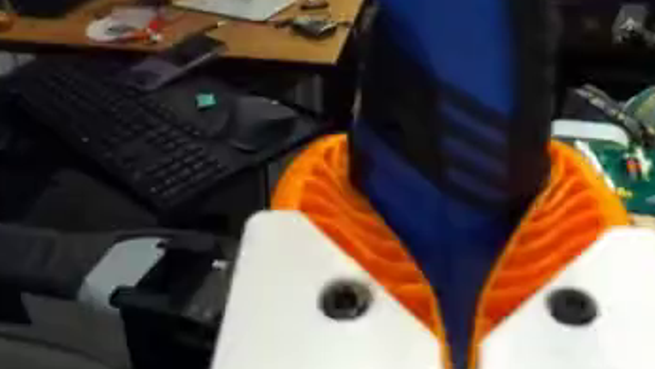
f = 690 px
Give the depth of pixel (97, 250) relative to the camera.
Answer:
The estimated depth of pixel (97, 250) from the camera is 439 mm.
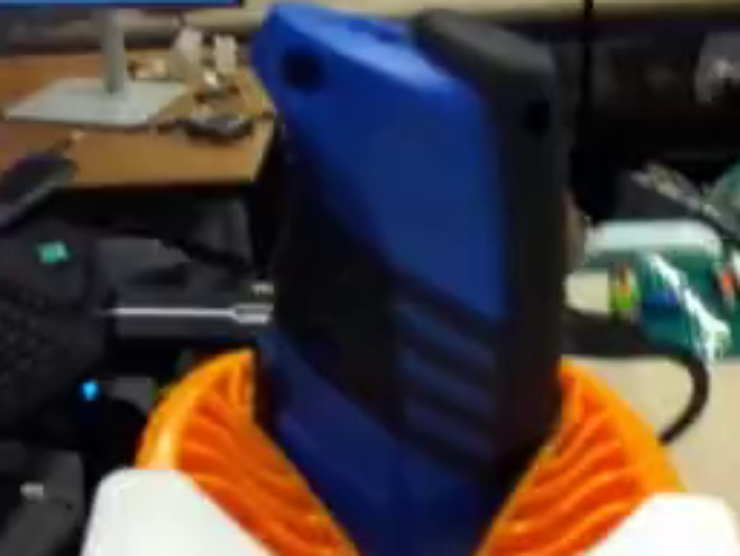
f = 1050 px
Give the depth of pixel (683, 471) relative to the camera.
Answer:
The estimated depth of pixel (683, 471) from the camera is 667 mm.
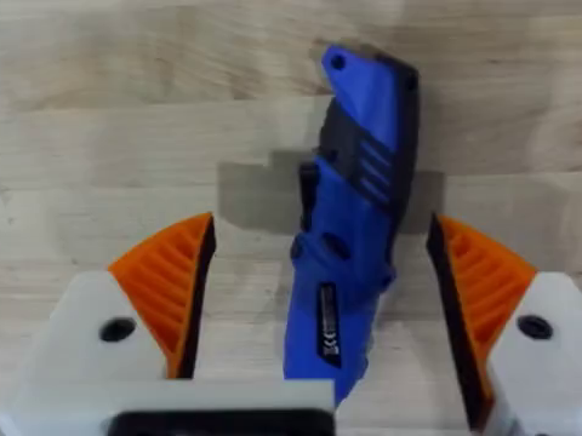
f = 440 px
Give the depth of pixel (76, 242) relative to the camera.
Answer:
The estimated depth of pixel (76, 242) from the camera is 285 mm.
